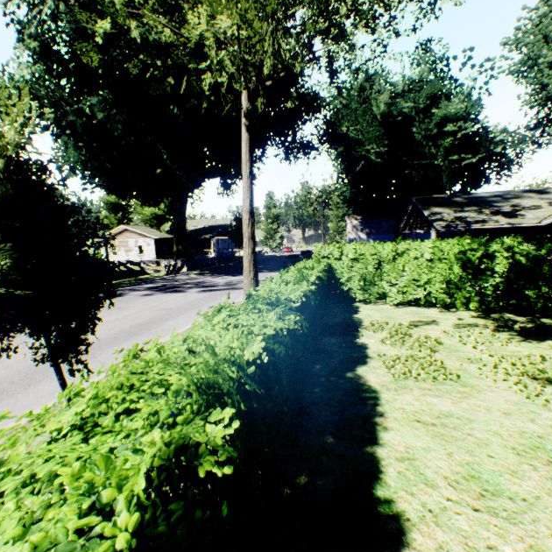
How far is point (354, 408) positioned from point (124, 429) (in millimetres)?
4151

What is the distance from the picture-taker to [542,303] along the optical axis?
34.6 ft

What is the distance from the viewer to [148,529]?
133 centimetres

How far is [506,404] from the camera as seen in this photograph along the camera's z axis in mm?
5367

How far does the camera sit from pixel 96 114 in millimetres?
20641

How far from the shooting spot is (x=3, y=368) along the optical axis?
7971mm

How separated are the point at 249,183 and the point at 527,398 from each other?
13.3 metres

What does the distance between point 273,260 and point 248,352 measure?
4349 cm

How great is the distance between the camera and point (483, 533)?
3092 millimetres

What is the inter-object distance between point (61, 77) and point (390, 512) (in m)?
31.4

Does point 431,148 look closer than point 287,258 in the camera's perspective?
No

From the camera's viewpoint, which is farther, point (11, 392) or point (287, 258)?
point (287, 258)

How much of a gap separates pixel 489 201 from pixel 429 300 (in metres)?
9.31

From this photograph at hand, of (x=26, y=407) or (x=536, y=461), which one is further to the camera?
(x=26, y=407)

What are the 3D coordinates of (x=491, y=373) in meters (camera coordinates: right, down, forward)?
(5.01, 2.28, 6.55)

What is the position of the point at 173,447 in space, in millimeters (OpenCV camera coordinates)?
(-569, 945, 1545)

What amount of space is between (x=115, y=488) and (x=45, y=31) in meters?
30.4

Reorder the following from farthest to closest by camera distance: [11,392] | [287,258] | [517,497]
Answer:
[287,258] > [11,392] > [517,497]

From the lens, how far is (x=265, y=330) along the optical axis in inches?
135

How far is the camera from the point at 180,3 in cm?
1480

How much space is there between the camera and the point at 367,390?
606 cm

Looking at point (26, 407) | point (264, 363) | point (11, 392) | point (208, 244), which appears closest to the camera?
point (264, 363)

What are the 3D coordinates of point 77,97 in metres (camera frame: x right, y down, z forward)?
(-16.59, -14.89, 23.36)
